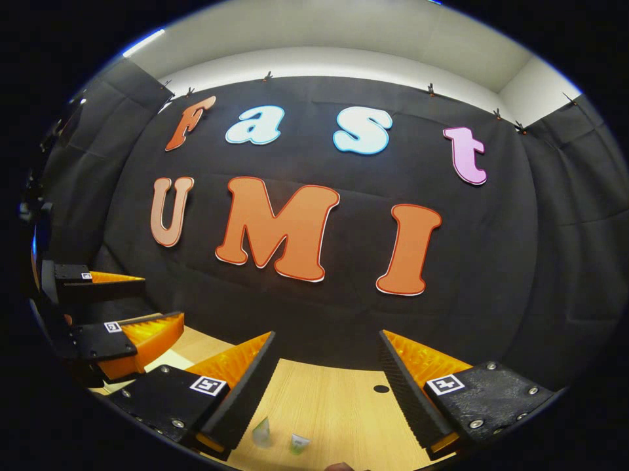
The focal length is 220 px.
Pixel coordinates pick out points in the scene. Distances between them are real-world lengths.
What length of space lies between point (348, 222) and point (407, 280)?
24.5 centimetres

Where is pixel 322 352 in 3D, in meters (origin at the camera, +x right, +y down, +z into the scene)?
(0.021, 0.402, 0.569)

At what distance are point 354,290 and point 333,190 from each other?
31.6cm

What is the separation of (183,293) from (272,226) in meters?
0.426

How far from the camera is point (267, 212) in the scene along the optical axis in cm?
59.4

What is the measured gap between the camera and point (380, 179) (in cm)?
57.1

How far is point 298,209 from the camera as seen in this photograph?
58.4 centimetres

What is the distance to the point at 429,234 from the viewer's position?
1.796 feet

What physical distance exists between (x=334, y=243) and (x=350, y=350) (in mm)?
372

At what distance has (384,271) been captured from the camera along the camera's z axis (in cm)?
55.7

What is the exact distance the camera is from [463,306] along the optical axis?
526 millimetres

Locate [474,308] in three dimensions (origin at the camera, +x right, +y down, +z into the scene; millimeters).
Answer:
(522, 254, 520)

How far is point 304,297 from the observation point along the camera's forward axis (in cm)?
57.6

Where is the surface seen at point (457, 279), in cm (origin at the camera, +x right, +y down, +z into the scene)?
(42.8, 13.7, 53.4)

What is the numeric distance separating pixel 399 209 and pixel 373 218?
8.1 cm

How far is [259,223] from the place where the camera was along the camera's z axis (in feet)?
1.952

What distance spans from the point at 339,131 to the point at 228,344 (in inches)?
34.53

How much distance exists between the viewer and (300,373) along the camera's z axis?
0.562 m

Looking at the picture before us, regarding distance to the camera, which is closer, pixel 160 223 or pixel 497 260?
pixel 497 260
